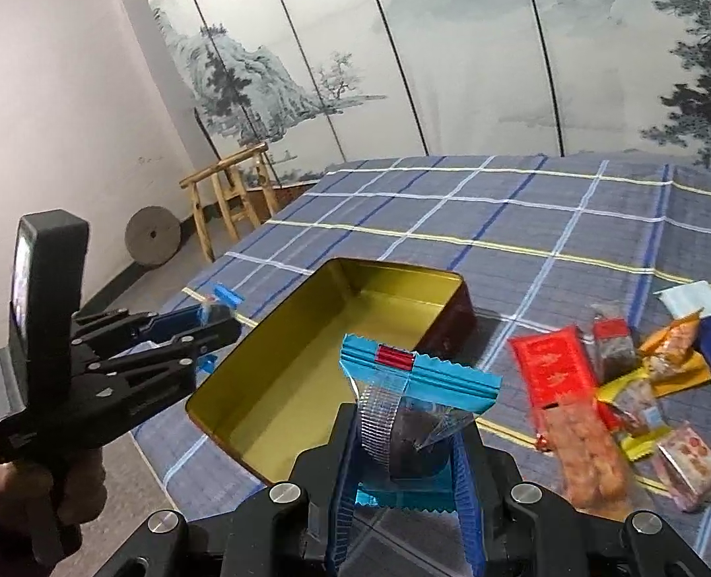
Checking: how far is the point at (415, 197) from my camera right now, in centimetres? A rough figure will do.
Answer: ~64 cm
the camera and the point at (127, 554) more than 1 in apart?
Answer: yes
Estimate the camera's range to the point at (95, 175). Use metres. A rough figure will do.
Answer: ~2.56 m
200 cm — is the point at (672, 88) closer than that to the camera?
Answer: yes
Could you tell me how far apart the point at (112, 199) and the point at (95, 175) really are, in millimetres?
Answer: ~250 mm
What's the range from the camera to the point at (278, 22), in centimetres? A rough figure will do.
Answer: ~142 cm
